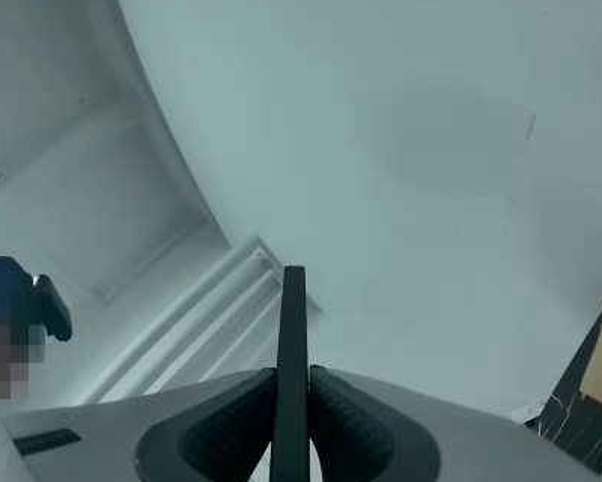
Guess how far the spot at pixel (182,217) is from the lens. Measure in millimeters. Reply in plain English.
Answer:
The z-distance from the camera to the spot at pixel (182,217) is 2178 mm.
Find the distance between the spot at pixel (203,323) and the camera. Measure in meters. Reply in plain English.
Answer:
Along the camera's viewing axis, the spot at pixel (203,323) is 1.222 m out.
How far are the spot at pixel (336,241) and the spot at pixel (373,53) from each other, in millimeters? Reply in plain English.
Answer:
The spot at pixel (336,241) and the spot at pixel (373,53) sit about 629 mm from each other.
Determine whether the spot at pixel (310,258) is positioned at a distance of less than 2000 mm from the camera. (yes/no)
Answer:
Yes
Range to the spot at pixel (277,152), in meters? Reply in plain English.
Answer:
The spot at pixel (277,152) is at a depth of 0.759 m.
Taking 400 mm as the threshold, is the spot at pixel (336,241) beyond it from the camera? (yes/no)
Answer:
Yes
